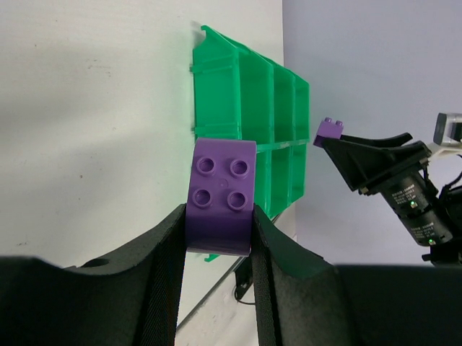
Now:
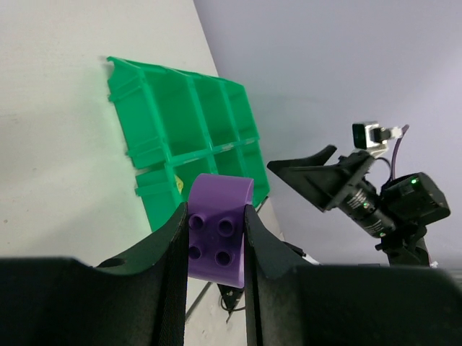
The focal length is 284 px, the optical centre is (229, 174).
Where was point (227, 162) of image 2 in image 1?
[279, 159]
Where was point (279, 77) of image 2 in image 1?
[347, 84]
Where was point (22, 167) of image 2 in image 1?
[105, 124]
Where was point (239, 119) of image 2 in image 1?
[296, 116]
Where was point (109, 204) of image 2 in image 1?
[167, 177]
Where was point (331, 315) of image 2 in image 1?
on the gripper
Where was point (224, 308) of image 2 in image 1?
[236, 298]
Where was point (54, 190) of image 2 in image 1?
[126, 153]
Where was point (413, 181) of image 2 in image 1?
moved
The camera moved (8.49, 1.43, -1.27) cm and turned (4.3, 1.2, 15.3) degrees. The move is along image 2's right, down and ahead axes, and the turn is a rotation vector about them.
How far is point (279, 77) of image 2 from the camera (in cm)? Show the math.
Same point in image 1: (347, 84)
Lens distortion: small
Without the rotation = (347, 84) rotated by (-4.3, -1.2, -15.3) degrees = (313, 81)
Shift in x = 313 - 279 = 34 px
Pixels from centre = 313 - 229 = 84 px
Depth = (focal length * move right - pixels from centre * move ahead) / shift = (284 * 8.49 - 84 * (-1.27)) / 34 = (2411.16 - (-106.68)) / 34 = 2517.84 / 34 = 74.1 cm
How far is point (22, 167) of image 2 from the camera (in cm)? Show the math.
Same point in image 1: (105, 124)
Lens distortion: small
Without the rotation = (105, 124) rotated by (-4.3, -1.2, -15.3) degrees = (93, 180)
Shift in x = 93 - 22 = 71 px
Pixels from centre = 93 - 229 = -136 px
Depth = (focal length * move right - pixels from centre * move ahead) / shift = (284 * 8.49 - (-136) * (-1.27)) / 71 = (2411.16 - 172.72) / 71 = 2238.44 / 71 = 31.5 cm
